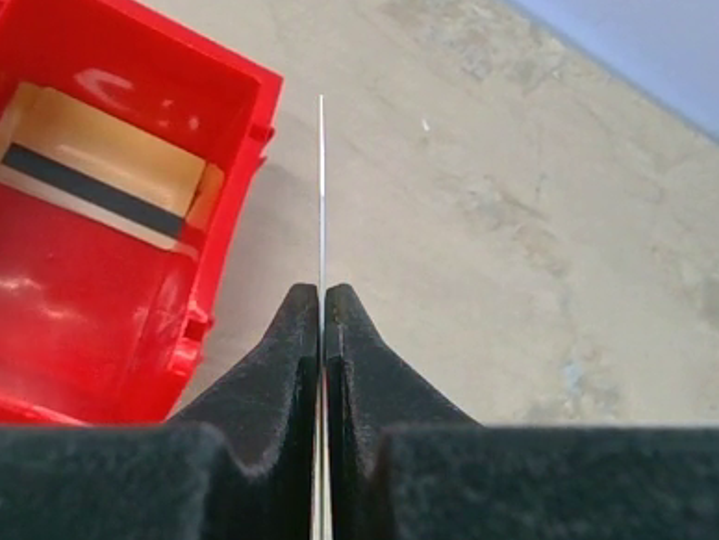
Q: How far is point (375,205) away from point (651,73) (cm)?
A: 30.7 centimeters
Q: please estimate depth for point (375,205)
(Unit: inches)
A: 16.2 inches
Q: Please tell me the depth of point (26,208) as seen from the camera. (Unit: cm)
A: 31.4 centimeters
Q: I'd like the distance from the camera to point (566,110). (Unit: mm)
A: 518 millimeters
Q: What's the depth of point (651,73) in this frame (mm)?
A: 582 millimeters
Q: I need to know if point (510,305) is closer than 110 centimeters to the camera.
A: Yes
